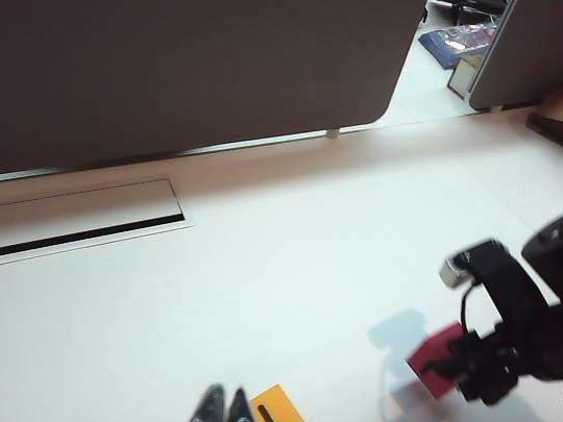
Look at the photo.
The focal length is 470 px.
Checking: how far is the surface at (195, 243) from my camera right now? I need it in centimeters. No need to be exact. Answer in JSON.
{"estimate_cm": 64}
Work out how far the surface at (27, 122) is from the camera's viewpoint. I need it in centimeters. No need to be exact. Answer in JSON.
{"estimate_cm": 61}
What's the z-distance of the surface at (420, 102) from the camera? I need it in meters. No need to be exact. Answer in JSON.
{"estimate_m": 1.03}
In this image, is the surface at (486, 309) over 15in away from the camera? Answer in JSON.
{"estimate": true}
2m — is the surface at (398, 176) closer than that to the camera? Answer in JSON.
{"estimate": true}
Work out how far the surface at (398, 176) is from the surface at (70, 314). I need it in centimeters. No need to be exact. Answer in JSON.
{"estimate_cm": 56}
